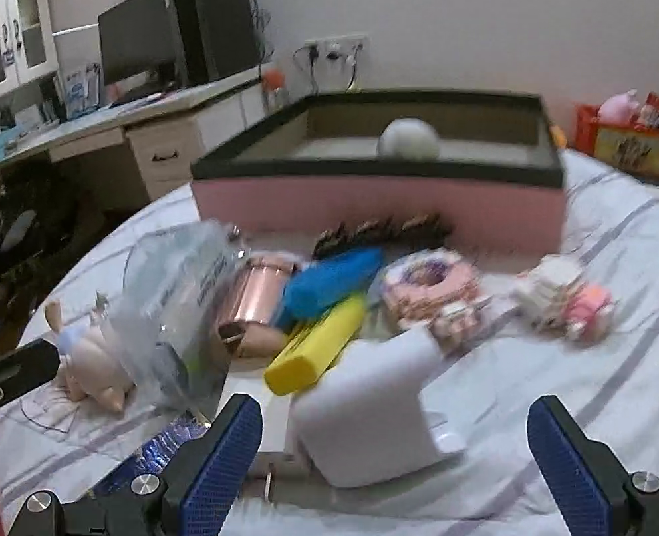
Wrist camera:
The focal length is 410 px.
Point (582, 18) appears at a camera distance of 96.1 cm.
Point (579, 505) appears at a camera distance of 6.4 cm.
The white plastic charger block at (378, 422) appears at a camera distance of 12.8 cm.
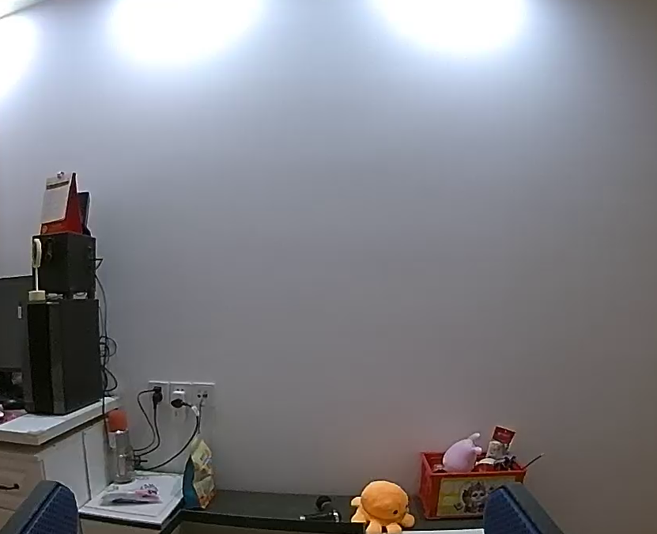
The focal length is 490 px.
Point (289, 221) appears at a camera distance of 166.1 cm.
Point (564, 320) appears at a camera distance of 161.0 cm.
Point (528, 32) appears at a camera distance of 170.9 cm.
